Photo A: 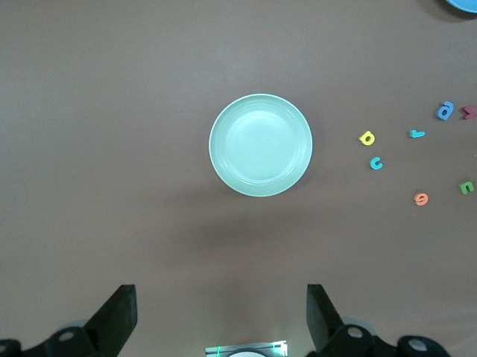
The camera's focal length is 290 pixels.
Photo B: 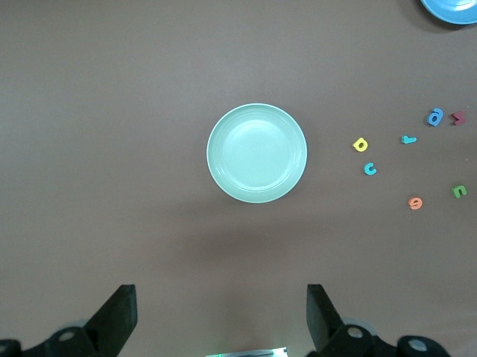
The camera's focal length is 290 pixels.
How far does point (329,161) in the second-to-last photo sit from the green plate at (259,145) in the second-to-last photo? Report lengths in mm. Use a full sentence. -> The vector from the green plate at (259,145) in the second-to-last photo to point (329,161) in the second-to-last photo has a length of 146 mm.
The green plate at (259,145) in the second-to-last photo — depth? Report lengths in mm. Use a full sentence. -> From where the picture was taken, the green plate at (259,145) in the second-to-last photo is about 571 mm away.
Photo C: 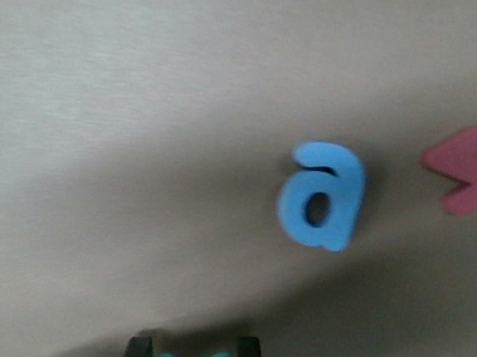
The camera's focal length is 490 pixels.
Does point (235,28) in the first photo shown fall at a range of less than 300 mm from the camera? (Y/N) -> N
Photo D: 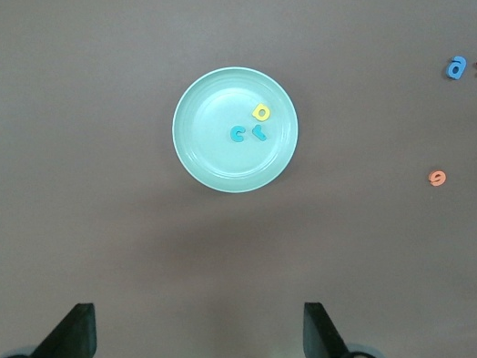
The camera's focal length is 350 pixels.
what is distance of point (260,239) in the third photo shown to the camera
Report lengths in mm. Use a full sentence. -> From where the picture was taken, point (260,239) in the third photo shown is about 161 mm away.
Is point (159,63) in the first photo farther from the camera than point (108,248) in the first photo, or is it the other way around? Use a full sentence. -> As for point (159,63) in the first photo and point (108,248) in the first photo, the farther away is point (108,248) in the first photo.
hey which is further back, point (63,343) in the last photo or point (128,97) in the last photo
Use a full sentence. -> Checking point (63,343) in the last photo against point (128,97) in the last photo, the farther from the camera turns out to be point (128,97) in the last photo.
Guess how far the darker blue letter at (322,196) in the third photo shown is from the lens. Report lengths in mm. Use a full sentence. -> Measured from the camera, the darker blue letter at (322,196) in the third photo shown is 158 mm away.
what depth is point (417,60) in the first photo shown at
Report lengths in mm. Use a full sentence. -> In camera coordinates, point (417,60) in the first photo shown has a depth of 541 mm.
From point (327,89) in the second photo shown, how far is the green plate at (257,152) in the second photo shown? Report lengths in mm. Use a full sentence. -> The distance separating point (327,89) in the second photo shown and the green plate at (257,152) in the second photo shown is roughly 186 mm.
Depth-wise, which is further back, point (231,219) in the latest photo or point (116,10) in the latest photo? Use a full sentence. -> For point (231,219) in the latest photo versus point (116,10) in the latest photo, the deeper object is point (231,219) in the latest photo.
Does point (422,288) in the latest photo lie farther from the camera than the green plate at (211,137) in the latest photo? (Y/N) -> Y
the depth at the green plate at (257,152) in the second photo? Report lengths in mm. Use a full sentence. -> The distance from the camera to the green plate at (257,152) in the second photo comes out to 587 mm.
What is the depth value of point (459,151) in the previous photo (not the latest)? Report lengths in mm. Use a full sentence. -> The z-distance from the camera to point (459,151) in the previous photo (not the latest) is 157 mm.
